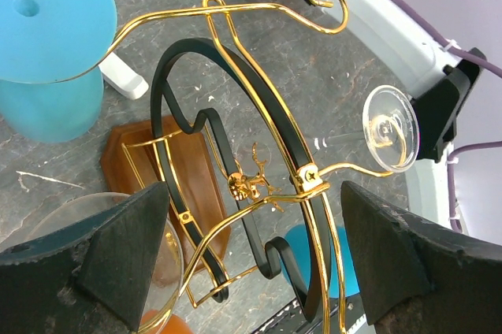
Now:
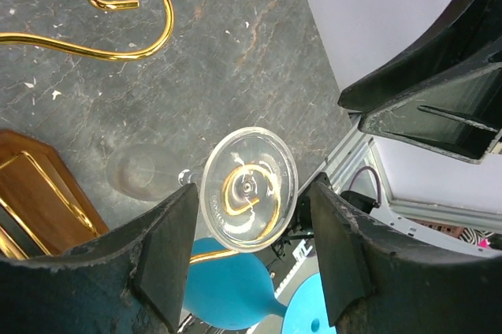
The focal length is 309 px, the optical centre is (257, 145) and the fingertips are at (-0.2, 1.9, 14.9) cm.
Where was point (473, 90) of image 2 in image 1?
out of view
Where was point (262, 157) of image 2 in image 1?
[395, 111]
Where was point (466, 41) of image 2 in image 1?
out of view
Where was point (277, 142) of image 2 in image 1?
[404, 101]
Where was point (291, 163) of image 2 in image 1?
[414, 123]
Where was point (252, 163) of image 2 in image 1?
[388, 113]
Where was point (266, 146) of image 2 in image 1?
[398, 102]
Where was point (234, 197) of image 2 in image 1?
[378, 134]
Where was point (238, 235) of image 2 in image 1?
[384, 160]
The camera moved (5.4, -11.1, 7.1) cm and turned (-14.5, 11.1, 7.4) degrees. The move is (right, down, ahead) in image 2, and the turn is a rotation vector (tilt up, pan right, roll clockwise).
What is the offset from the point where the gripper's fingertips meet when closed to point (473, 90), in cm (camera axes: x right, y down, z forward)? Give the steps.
In image 1: out of view, so can't triangulate
Estimated depth ≈ 18.3 cm
Right of the camera ≈ 13.0 cm
Down from the camera ≈ -3.3 cm
From the fingertips = (right, down, depth) − fingertips = (13.0, -3.3, 18.3) − (-0.2, 1.9, 14.9) = (13.2, -5.2, 3.4) cm
Would the fingertips close on that exact spot? no
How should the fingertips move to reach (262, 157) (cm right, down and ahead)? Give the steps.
In image 1: (395, 111)
Lens distortion: small
Without the rotation = (395, 111) rotated by (14.5, -11.1, -7.4) degrees = (324, 19)
Disparity in y = 19 − 157 = -138 px
Pixels from centre = 19 − 145 = -126 px
Depth = (focal length × move down − pixels from centre × move ahead) / disparity = (309 × (-11.1) − (-126) × 7.1) / (-138) = (-3429.9 − (-894.6)) / (-138) = -2535.3 / (-138) = 18.4 cm
Right of the camera = (x − centre x) × depth / focal length = (262 − 257) × 18.4 / 309 = 0.3 cm
Down from the camera = (y − centre y) × depth / focal length = (157 − 145) × 18.4 / 309 = 0.7 cm
From the fingertips = (right, down, depth) − fingertips = (0.3, 0.7, 18.4) − (-0.2, 1.9, 14.9) = (0.5, -1.2, 3.5) cm
Would the fingertips close on that exact spot? no
